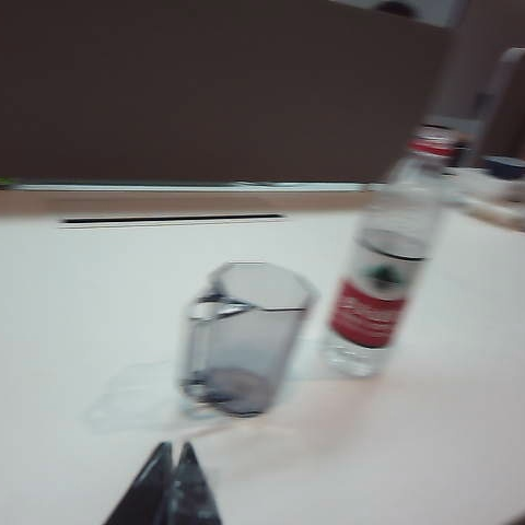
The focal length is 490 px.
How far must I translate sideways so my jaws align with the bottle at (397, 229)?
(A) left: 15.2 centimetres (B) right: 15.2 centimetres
B
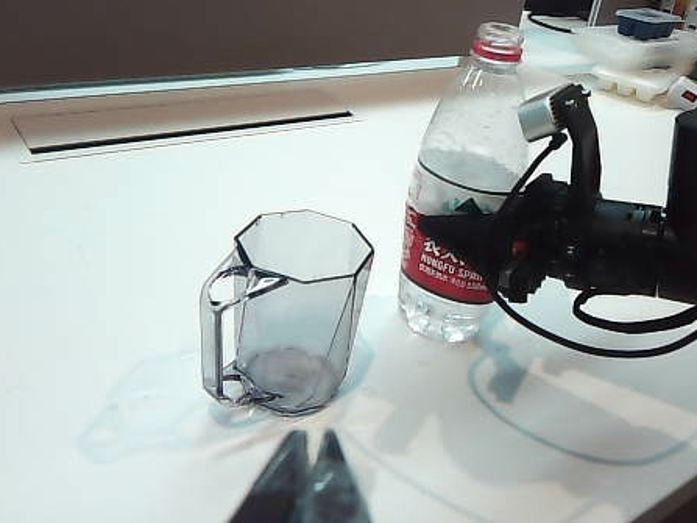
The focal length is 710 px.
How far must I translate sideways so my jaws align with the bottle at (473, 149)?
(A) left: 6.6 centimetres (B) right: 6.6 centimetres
B
